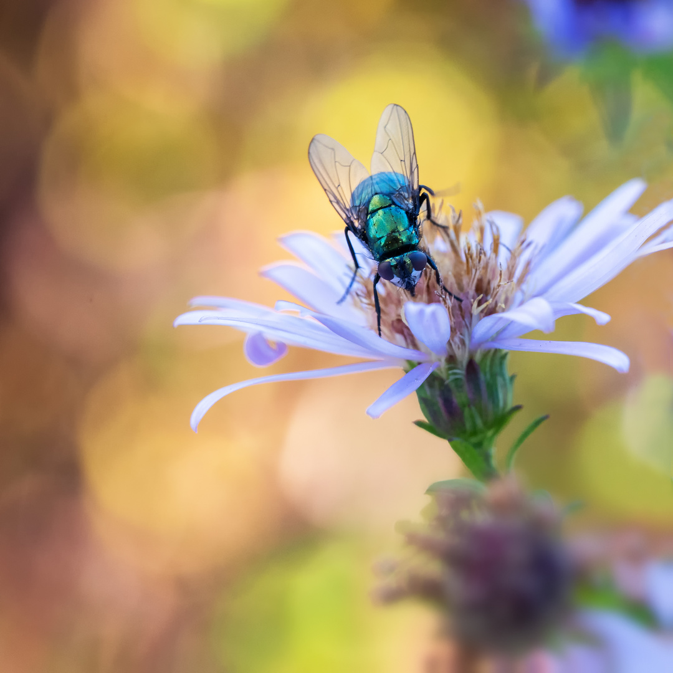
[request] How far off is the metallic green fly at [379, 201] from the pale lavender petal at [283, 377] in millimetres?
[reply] 15 mm
